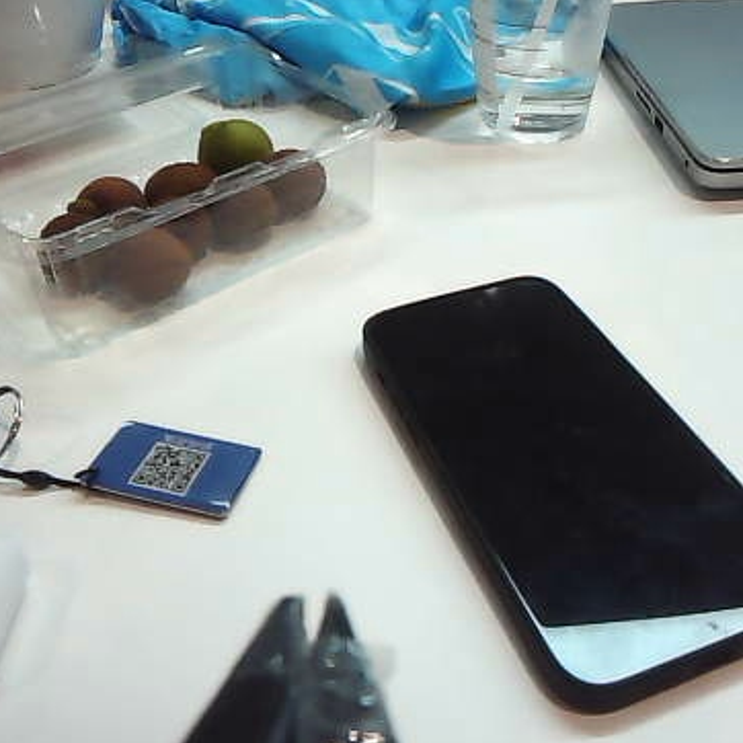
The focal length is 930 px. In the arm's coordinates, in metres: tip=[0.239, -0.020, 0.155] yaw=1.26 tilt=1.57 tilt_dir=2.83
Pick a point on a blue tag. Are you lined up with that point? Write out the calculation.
Blue tag: at (159, 464)
Spot straight below the gripper: below the picture
Offset right in the picture ≈ -0.076 m
Offset up in the picture ≈ 0.164 m
Picture right, in the arm's axes = (cos(yaw), sin(yaw)) = (cos(1.26), sin(1.26)) = (0.306, 0.952)
Picture up, in the arm's axes = (-sin(yaw), cos(yaw)) = (-0.952, 0.306)
Move = offset right × picture right + offset up × picture up = -0.076 × (0.306, 0.952) + 0.164 × (-0.952, 0.306) = (-0.179, -0.022) m
Goal = tip + move = (0.239, -0.020) + (-0.179, -0.022) = (0.060, -0.042) m
Distance to move = √((-0.179)² + (-0.022)²) = 0.180 m
Lined up (within 0.02 m)? 0.180 ≥ 0.02, so no
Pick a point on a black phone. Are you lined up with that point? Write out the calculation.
Black phone: at (633, 561)
Spot straight below the gripper: below the picture
Offset right in the picture ≈ 0.066 m
Offset up in the picture ≈ 0.121 m
Picture right, in the arm's axes = (cos(yaw), sin(yaw)) = (cos(1.26), sin(1.26)) = (0.306, 0.952)
Picture up, in the arm's axes = (-sin(yaw), cos(yaw)) = (-0.952, 0.306)
Move = offset right × picture right + offset up × picture up = 0.066 × (0.306, 0.952) + 0.121 × (-0.952, 0.306) = (-0.095, 0.100) m
Goal = tip + move = (0.239, -0.020) + (-0.095, 0.100) = (0.144, 0.080) m
Distance to move = √((-0.095)² + 0.100²) = 0.138 m
Lined up (within 0.02 m)? 0.138 ≥ 0.02, so no
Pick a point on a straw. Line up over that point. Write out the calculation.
Straw: at (536, 37)
Spot straight below the gripper: below the picture
Offset right in the picture ≈ 0.069 m
Offset up in the picture ≈ 0.389 m
Picture right, in the arm's axes = (cos(yaw), sin(yaw)) = (cos(1.26), sin(1.26)) = (0.306, 0.952)
Picture up, in the arm's axes = (-sin(yaw), cos(yaw)) = (-0.952, 0.306)
Move = offset right × picture right + offset up × picture up = 0.069 × (0.306, 0.952) + 0.389 × (-0.952, 0.306) = (-0.349, 0.185) m
Goal = tip + move = (0.239, -0.020) + (-0.349, 0.185) = (-0.110, 0.165) m
Distance to move = √((-0.349)² + 0.185²) = 0.395 m
Lined up before moving (within 0.02 m)? 0.395 ≥ 0.02, so no
